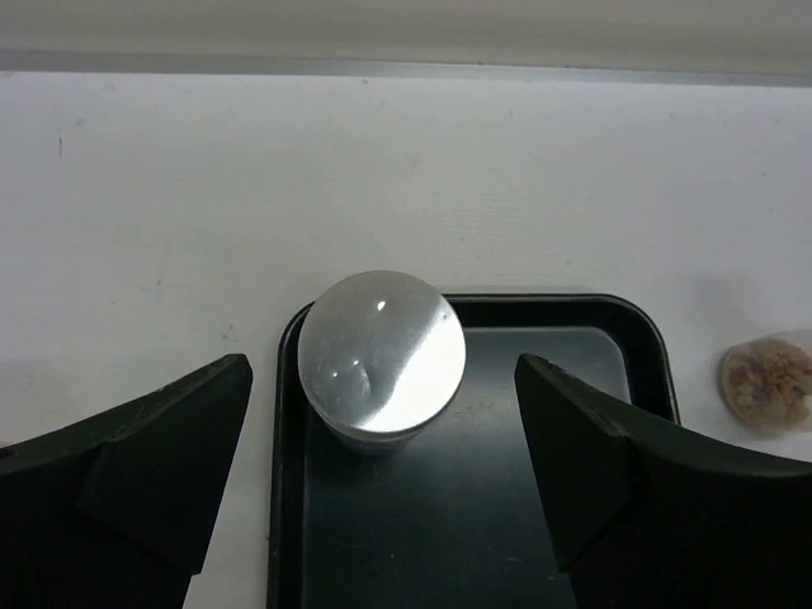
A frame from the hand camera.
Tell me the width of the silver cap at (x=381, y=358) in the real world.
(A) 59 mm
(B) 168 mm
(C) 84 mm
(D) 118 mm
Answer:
(A)
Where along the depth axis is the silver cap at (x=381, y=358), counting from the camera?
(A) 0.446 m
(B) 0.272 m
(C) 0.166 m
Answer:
(C)
